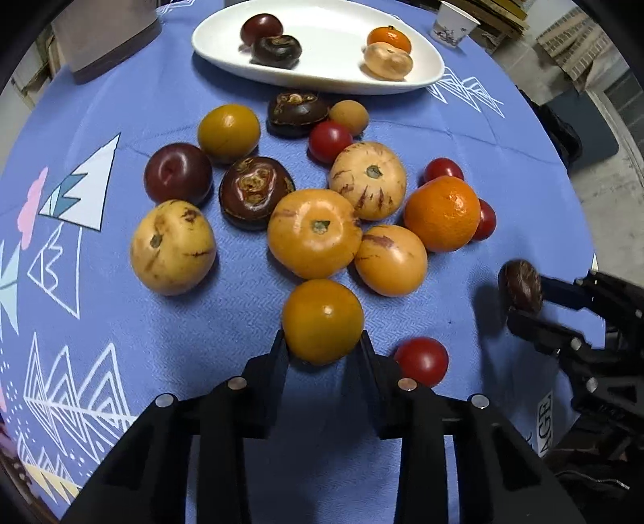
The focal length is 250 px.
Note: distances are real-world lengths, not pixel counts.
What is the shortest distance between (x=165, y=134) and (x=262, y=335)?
0.528ft

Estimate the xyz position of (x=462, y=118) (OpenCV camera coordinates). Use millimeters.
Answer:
(146, -163, 192)

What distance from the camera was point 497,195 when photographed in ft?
0.582

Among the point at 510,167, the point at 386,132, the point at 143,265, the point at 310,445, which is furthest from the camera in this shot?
the point at 510,167

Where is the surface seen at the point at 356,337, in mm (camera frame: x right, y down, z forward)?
(14, 27, 103)

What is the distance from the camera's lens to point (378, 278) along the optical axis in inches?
4.79

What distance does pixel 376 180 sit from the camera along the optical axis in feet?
0.396

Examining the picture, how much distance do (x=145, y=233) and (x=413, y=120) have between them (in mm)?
213

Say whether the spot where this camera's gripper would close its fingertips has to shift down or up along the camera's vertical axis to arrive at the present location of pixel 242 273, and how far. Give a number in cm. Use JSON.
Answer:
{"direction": "up", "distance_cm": 3.6}

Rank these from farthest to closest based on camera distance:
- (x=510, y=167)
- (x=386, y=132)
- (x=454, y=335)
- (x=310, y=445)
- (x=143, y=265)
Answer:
1. (x=510, y=167)
2. (x=386, y=132)
3. (x=454, y=335)
4. (x=310, y=445)
5. (x=143, y=265)

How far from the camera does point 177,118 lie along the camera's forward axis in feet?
0.452

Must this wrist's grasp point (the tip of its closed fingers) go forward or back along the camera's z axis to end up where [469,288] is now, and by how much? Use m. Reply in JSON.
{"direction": "forward", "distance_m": 0.022}

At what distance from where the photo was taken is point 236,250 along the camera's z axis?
0.130 metres

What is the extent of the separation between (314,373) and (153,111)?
23.2 centimetres

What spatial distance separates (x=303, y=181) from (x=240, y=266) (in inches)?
2.49

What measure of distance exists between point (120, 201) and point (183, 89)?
113 millimetres

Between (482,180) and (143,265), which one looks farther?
(482,180)

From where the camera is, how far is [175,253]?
0.093 meters

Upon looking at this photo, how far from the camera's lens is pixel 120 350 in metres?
0.106

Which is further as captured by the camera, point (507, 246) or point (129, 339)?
point (507, 246)

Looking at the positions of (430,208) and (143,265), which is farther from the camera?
(430,208)

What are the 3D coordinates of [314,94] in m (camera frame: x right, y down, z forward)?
(-0.006, -0.121, 0.135)

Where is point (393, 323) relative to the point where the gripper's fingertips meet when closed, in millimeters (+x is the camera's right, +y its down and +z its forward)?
(41, -7, 8)

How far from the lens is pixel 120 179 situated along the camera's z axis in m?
0.123

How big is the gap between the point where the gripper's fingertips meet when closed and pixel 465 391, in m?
0.110

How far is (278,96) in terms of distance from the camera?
132 mm

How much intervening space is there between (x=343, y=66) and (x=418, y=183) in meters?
0.137
